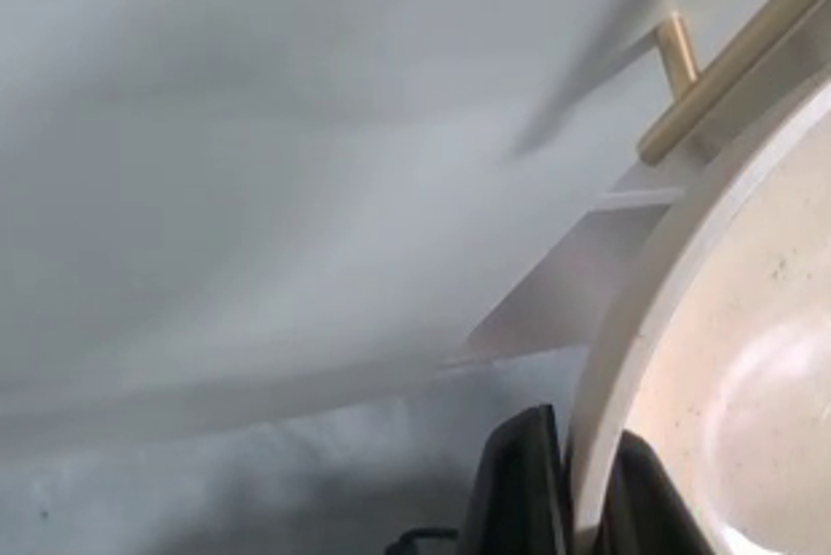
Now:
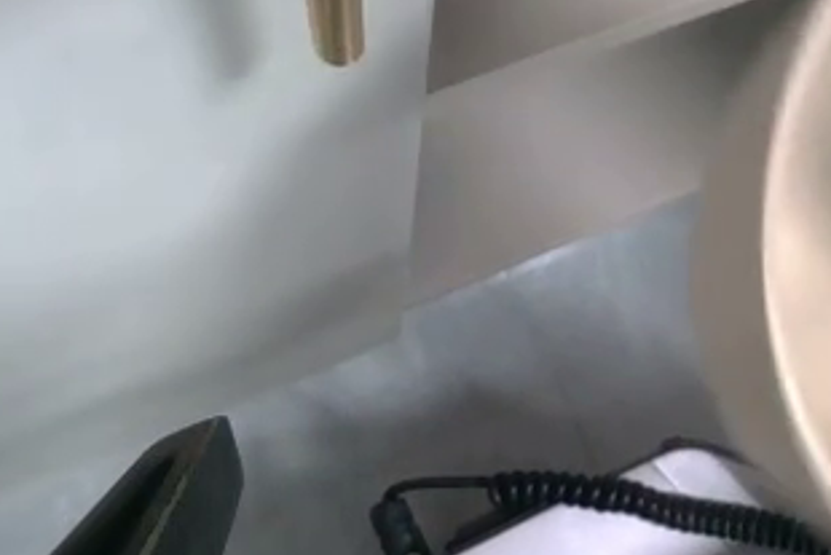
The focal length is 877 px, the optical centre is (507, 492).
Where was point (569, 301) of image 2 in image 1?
[542, 405]
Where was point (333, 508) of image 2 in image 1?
[302, 547]
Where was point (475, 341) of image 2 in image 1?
[457, 422]
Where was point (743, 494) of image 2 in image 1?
out of view
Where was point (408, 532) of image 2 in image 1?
out of view
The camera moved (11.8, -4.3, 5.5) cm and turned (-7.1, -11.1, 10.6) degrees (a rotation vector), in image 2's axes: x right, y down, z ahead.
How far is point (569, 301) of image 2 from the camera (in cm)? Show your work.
In image 1: (542, 405)
Lens distortion: small
With the camera's turn undone = (542, 405) rotated by (7.1, 11.1, -10.6) degrees = (689, 268)
Parallax in x = 689 − 569 = 120 px
Pixels from centre = 689 − 507 = 182 px
Depth = (focal length × move right − pixels from centre × move ahead) / parallax = (877 × 11.8 − 182 × 5.5) / 120 = (10348.6 − 1001) / 120 = 9347.6 / 120 = 77.9 cm
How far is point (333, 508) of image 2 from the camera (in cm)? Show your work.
In image 1: (302, 547)
Lens distortion: small
With the camera's turn undone = (302, 547) rotated by (7.1, 11.1, -10.6) degrees = (478, 459)
Parallax in x = 478 − 333 = 145 px
Pixels from centre = 478 − 507 = -29 px
Depth = (focal length × move right − pixels from centre × move ahead) / parallax = (877 × 11.8 − (-29) × 5.5) / 145 = (10348.6 − (-159.5)) / 145 = 10508.1 / 145 = 72.5 cm
